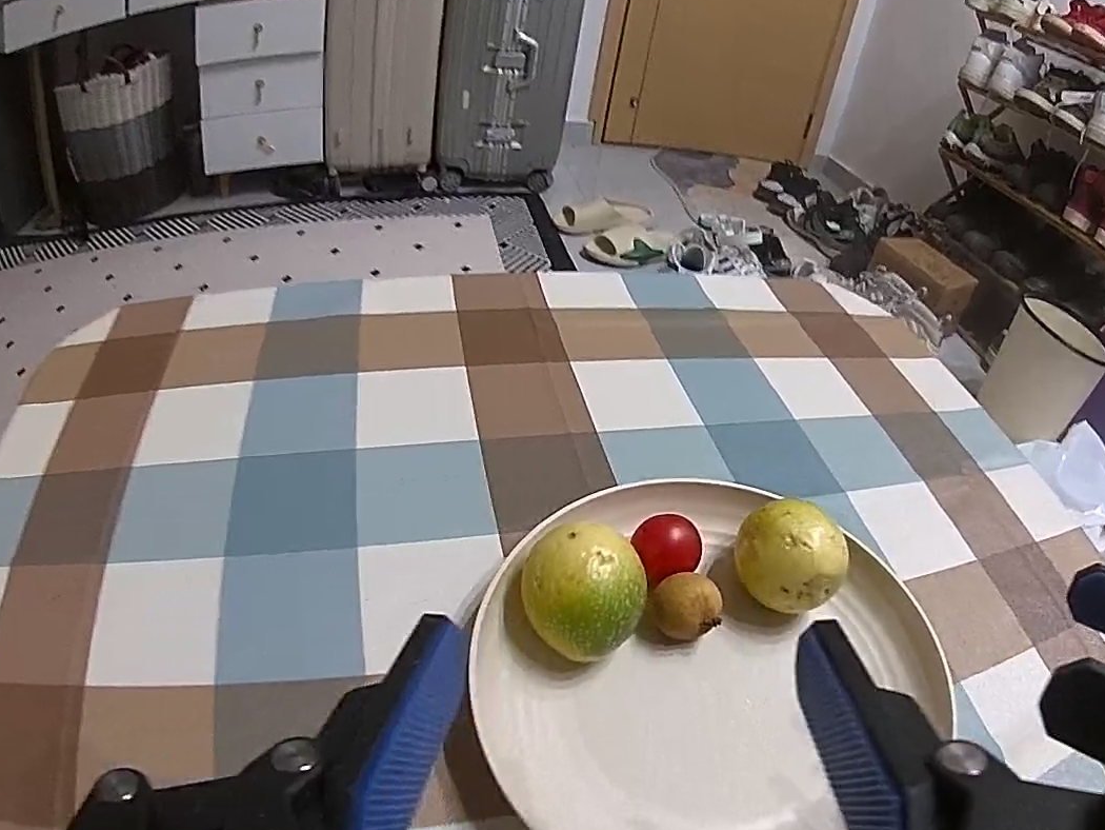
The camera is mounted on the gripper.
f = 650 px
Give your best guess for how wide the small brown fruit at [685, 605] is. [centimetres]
about 2.9 centimetres

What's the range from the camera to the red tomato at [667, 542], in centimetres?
about 26.7 centimetres

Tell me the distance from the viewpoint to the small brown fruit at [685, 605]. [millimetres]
about 250 millimetres

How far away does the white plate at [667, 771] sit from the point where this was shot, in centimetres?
about 22.1 centimetres

